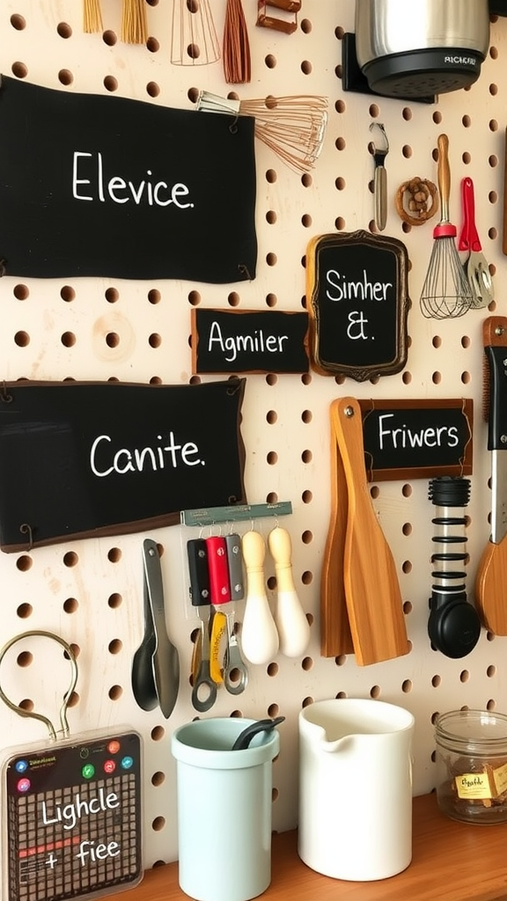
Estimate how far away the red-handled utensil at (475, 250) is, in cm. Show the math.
Edge pixels: (461, 181), (485, 307)
Actual size: about 17.5 cm
Apparent size = sqrt((485 - 461)^2 + (307 - 181)^2) = 128 px
Focal length: about 1010 px
Distance = focal length * actual size / apparent size = 1010 * 17.5 / 128 = 138.1 cm
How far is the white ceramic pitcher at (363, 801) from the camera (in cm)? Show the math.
Edge pixels: (355, 698), (355, 881)
Actual size: about 20.8 cm
Apparent size = 881 - 698 = 183 px
Distance = focal length * actual size / apparent size = 1010 * 20.8 / 183 = 114.8 cm
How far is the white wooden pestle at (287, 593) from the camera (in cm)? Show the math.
Edge pixels: (278, 526), (298, 657)
Actual size: about 15.7 cm
Apparent size = sqrt((298 - 278)^2 + (657 - 526)^2) = 133 px
Distance = focal length * actual size / apparent size = 1010 * 15.7 / 133 = 119.2 cm
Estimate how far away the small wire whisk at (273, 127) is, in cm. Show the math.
Edge pixels: (196, 108), (328, 112)
Actual size: about 16.0 cm
Apparent size = sqrt((328 - 196)^2 + (112 - 108)^2) = 132 px
Distance = focal length * actual size / apparent size = 1010 * 16.0 / 132 = 122.4 cm
